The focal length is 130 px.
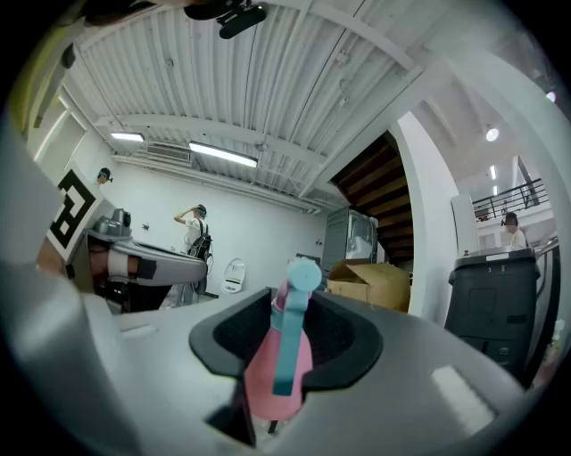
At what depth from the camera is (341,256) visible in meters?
1.480

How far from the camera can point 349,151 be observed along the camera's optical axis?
1.521m

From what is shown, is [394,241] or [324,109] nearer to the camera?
[324,109]

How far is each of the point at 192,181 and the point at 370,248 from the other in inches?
150.40

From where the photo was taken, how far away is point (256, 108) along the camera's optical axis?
4.532 ft

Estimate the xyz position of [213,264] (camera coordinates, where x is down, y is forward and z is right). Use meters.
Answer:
(0.833, 2.611, -1.574)

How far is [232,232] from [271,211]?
41.31 inches

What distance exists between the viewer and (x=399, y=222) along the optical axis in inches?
70.60

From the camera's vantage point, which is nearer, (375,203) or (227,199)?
(375,203)

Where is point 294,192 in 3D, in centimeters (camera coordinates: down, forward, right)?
(-80.1, 327.3, 18.2)

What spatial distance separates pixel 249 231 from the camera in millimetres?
3010

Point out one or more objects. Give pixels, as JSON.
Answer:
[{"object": "spray bottle", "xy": [278, 360]}]

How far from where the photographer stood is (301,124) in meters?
1.531

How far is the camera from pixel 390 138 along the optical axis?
1.229m

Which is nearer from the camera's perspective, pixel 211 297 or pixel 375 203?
pixel 375 203

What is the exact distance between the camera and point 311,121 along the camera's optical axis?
58.06 inches

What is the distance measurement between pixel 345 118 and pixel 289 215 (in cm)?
241.6

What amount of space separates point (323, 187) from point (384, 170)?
110.4 cm
